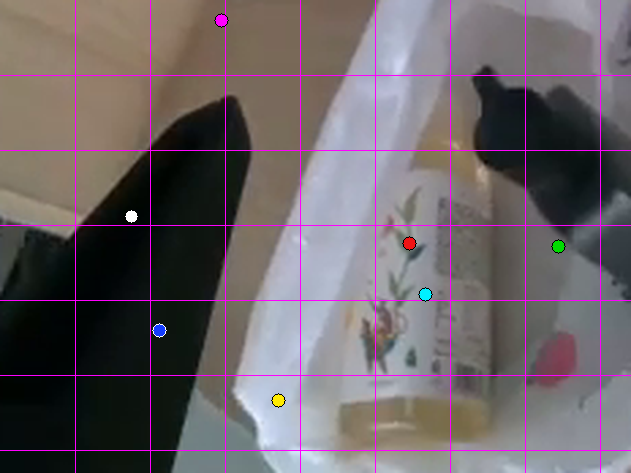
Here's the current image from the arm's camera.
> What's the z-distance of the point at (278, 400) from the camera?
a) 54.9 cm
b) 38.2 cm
b) 38.2 cm
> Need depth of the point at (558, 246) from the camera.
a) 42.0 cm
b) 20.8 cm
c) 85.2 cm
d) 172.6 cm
a) 42.0 cm
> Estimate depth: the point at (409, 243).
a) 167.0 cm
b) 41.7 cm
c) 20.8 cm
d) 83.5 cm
b) 41.7 cm
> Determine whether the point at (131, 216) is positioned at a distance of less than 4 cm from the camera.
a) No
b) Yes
a) No
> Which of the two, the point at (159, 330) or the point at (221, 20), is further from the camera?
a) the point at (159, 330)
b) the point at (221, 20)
b) the point at (221, 20)
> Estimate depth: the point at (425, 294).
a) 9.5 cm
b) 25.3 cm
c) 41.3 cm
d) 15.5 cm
c) 41.3 cm
